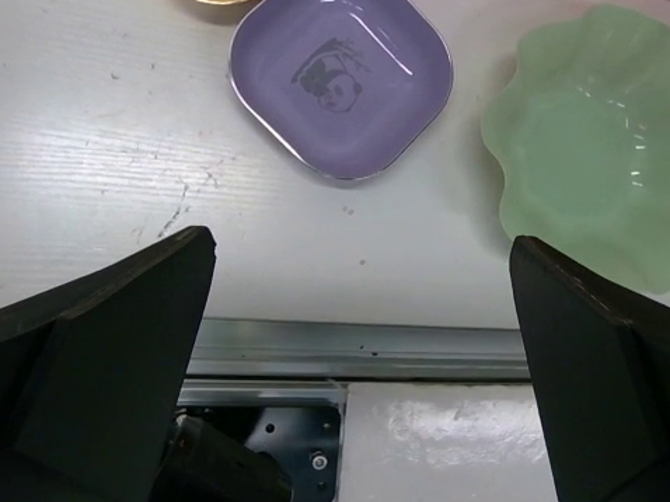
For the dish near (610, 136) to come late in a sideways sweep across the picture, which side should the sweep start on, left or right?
left

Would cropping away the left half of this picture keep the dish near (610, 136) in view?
yes

